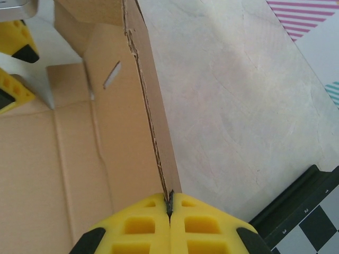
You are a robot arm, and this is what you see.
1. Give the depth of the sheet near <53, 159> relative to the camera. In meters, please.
~0.240 m
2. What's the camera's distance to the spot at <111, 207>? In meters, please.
~0.245 m
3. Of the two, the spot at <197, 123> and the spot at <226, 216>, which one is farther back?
The spot at <197, 123>
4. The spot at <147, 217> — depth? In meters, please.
~0.070 m
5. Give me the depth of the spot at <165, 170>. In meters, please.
~0.090 m
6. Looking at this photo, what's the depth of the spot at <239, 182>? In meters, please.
~0.289 m
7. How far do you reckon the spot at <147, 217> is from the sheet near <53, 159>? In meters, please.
~0.211 m
